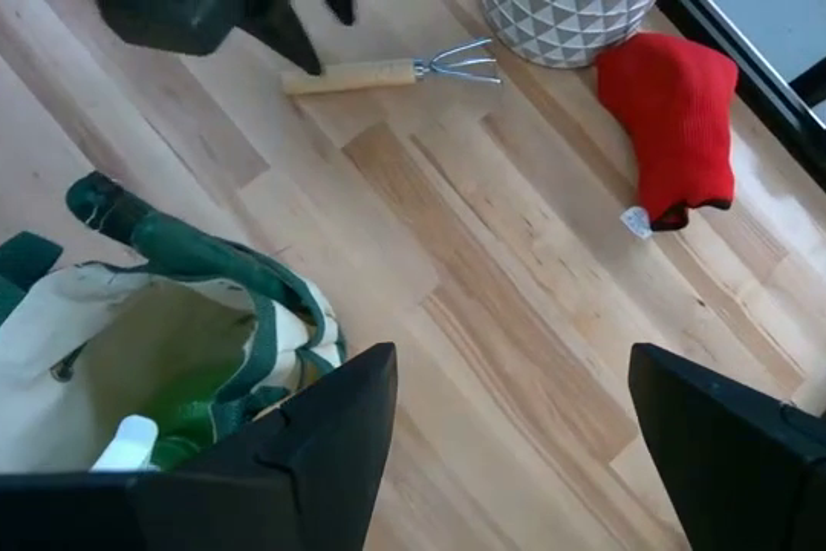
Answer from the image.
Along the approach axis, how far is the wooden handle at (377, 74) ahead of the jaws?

27.6 cm.

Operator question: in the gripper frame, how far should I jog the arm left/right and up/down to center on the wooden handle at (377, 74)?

Left 7.9 cm / up 6.6 cm.

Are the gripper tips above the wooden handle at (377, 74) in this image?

No.

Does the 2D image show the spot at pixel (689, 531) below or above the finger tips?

Below.

